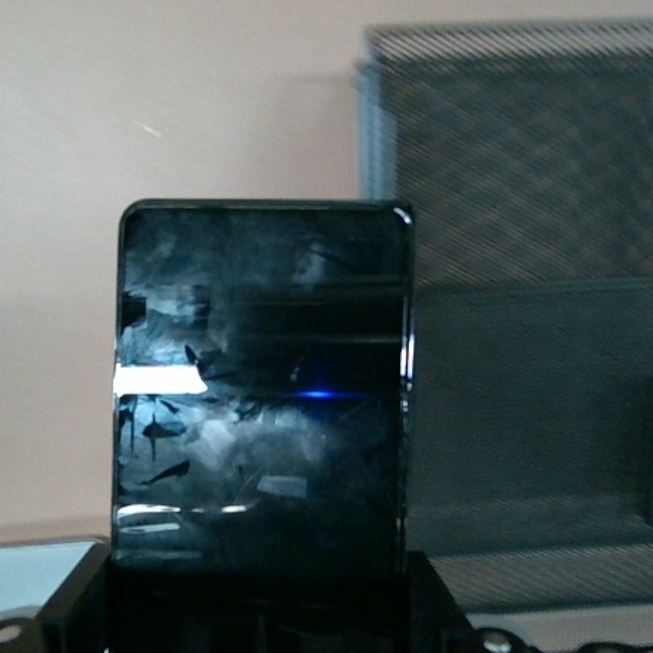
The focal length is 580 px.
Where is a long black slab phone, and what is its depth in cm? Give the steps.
Pixel: (262, 402)
Endpoints: (113, 455), (405, 459)
Size in pixels = √((405 - 113)² + (459 - 455)²) = 292 px
Physical size ≈ 6.6 cm
Depth = focal length × physical size / size in pixels = 580 × 6.6 / 292 = 13.1 cm
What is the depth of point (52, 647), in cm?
11.4
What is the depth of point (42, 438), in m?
0.430
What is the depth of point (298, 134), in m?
0.387
